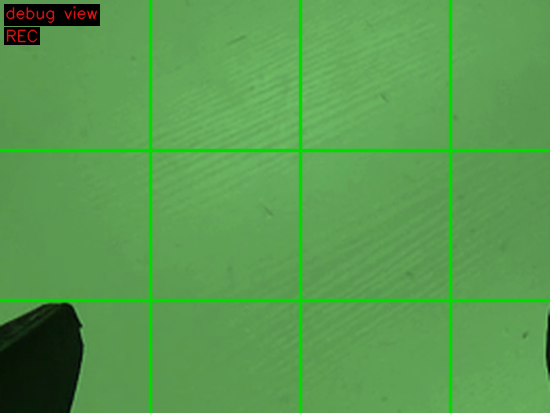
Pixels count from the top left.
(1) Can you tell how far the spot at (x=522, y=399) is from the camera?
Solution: 40.5 centimeters
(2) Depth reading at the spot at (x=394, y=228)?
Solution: 40.3 centimeters
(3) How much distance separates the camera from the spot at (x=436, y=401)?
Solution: 39.5 centimeters
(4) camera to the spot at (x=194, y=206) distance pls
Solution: 38.0 centimeters
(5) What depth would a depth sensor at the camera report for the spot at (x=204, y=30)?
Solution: 39.7 centimeters
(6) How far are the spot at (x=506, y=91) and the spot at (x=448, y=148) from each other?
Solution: 5.0 centimeters
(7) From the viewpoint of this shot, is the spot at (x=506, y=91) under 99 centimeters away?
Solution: Yes
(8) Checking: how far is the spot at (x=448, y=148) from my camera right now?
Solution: 41.6 centimeters
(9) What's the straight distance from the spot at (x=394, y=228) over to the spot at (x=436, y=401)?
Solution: 9.1 centimeters
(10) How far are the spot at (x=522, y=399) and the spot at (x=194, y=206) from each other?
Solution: 19.9 centimeters
